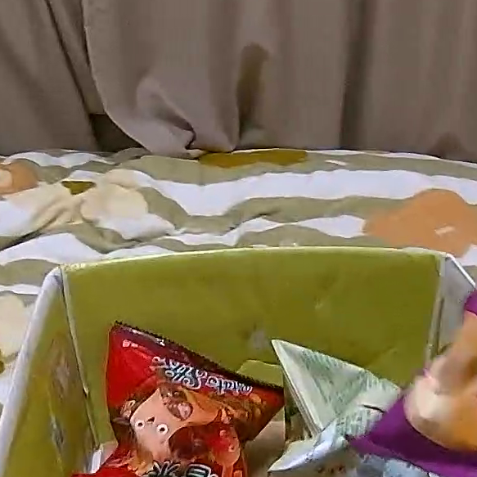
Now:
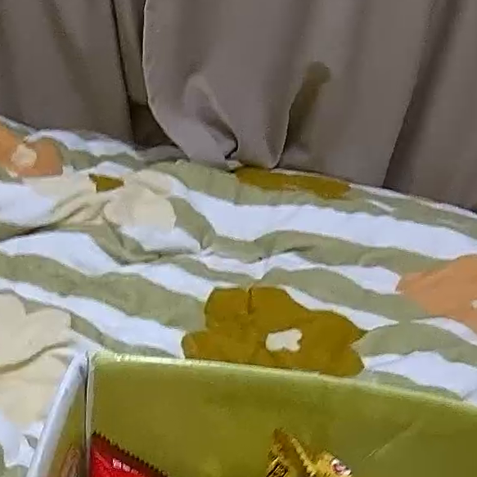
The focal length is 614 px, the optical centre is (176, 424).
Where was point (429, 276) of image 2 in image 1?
[392, 215]
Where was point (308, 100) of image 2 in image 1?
[253, 81]
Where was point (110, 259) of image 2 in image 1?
[93, 251]
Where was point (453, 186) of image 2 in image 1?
[407, 140]
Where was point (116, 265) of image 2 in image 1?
[100, 254]
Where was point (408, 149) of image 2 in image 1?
[358, 113]
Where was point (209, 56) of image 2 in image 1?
[153, 59]
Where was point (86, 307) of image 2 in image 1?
hidden
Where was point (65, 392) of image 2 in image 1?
[47, 288]
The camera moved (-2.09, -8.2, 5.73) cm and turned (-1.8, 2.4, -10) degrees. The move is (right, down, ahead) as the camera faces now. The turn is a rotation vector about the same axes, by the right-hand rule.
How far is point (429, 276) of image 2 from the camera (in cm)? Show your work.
Same point in image 1: (392, 215)
Lens distortion: too large to triangulate
Depth by eye ~ 91.4 cm
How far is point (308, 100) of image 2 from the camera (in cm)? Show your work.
Same point in image 1: (253, 81)
Lens distortion: too large to triangulate
Depth by eye ~ 104.4 cm
